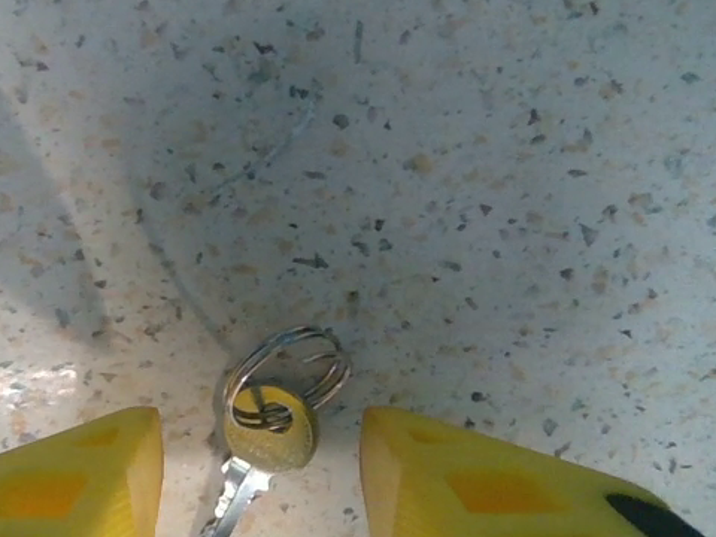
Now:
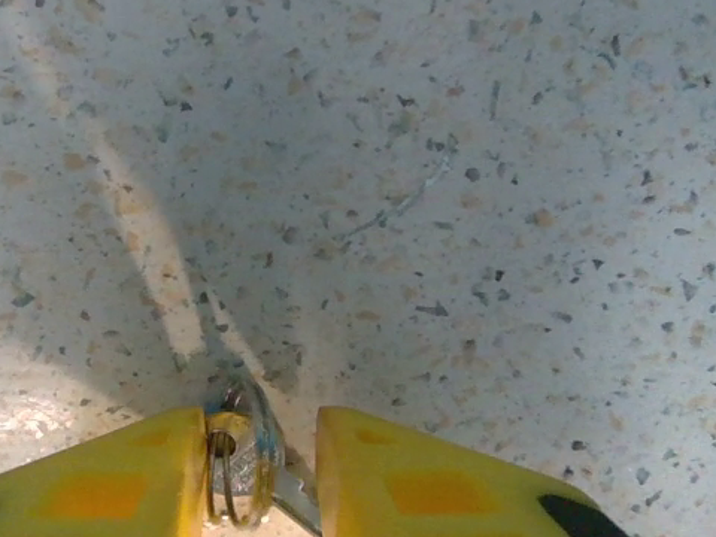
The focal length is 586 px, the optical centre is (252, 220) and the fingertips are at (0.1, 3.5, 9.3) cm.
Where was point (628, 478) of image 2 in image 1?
[534, 429]
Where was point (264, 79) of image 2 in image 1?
[116, 34]
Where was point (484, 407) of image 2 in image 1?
[374, 360]
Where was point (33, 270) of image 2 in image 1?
out of view
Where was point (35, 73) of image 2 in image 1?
out of view
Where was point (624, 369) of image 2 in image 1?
[522, 318]
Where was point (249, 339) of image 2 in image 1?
[128, 294]
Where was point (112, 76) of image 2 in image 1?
out of view
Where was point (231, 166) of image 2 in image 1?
[92, 124]
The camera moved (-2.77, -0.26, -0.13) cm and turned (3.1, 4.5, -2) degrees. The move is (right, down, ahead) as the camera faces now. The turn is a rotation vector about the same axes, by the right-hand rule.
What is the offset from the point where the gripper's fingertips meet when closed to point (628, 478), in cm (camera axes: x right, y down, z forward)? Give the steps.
Match in image 1: (534, 429)
Lens distortion: small
With the camera's turn undone = (534, 429) rotated by (-3.1, -4.5, 2) degrees = (477, 467)
Shift in x = 477 - 628 = -151 px
Pixels from centre = 477 - 252 = 225 px
Depth = (focal length · move right - pixels from centre · move ahead) / shift = (586 · (-2.77) - 225 · (-0.13)) / (-151) = (-1623.22 - (-29.25)) / (-151) = -1593.97 / (-151) = 10.6 cm
Right of the camera = (x - centre x) · depth / focal length = (628 - 252) · 10.6 / 586 = 6.8 cm
Down from the camera = (y - centre y) · depth / focal length = (478 - 220) · 10.6 / 586 = 4.7 cm
From the fingertips = (right, down, depth) - fingertips = (6.8, 4.7, 10.6) - (0.1, 3.5, 9.3) = (6.7, 1.2, 1.3) cm
If I closed now, would that point be between the fingertips? no
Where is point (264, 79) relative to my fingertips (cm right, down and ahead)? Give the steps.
Match in image 1: (116, 34)
Lens distortion: small
With the camera's turn undone = (116, 34) rotated by (-3.1, -4.5, 2) degrees = (75, 59)
Shift in x = 75 - 264 = -189 px
Pixels from centre = 75 - 252 = -177 px
Depth = (focal length · move right - pixels from centre · move ahead) / shift = (586 · (-2.77) - (-177) · (-0.13)) / (-189) = (-1623.22 - 23.01) / (-189) = -1646.23 / (-189) = 8.7 cm
Right of the camera = (x - centre x) · depth / focal length = (264 - 252) · 8.7 / 586 = 0.2 cm
Down from the camera = (y - centre y) · depth / focal length = (79 - 220) · 8.7 / 586 = -2.1 cm
From the fingertips = (right, down, depth) - fingertips = (0.2, -2.1, 8.7) - (0.1, 3.5, 9.3) = (0.1, -5.6, -0.6) cm
If I closed now, would that point be between the fingertips? no
